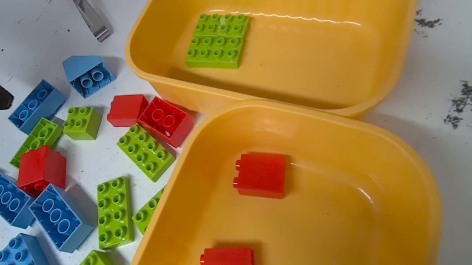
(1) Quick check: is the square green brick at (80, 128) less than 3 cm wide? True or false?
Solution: false
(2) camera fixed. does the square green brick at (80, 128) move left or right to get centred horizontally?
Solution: right
